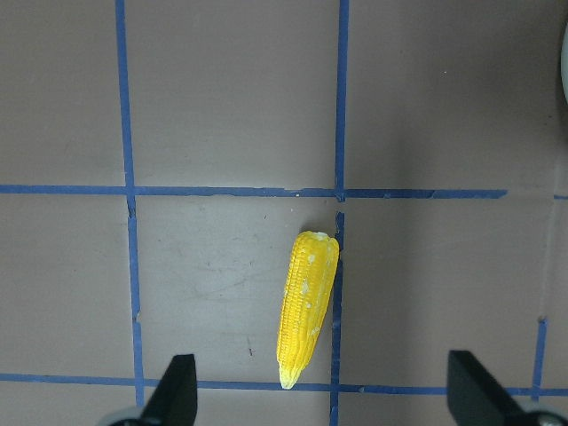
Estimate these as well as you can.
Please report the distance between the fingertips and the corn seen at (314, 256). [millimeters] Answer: It's 274 millimeters.
